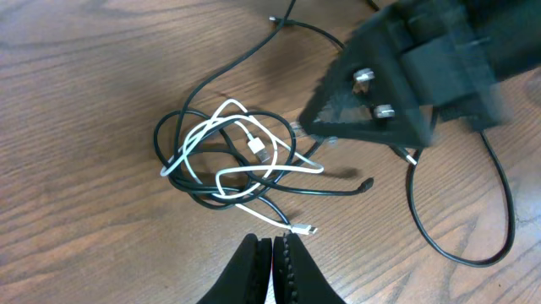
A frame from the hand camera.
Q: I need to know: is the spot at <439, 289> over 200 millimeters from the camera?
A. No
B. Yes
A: B. Yes
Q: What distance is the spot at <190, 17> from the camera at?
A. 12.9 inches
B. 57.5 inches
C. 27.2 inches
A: A. 12.9 inches
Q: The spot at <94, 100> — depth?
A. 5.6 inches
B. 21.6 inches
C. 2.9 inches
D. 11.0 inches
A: D. 11.0 inches
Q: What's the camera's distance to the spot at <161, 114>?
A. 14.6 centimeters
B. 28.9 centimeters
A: B. 28.9 centimeters
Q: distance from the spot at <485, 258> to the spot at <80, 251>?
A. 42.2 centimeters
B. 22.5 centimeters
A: A. 42.2 centimeters
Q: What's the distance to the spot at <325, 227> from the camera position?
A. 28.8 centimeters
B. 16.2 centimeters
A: A. 28.8 centimeters
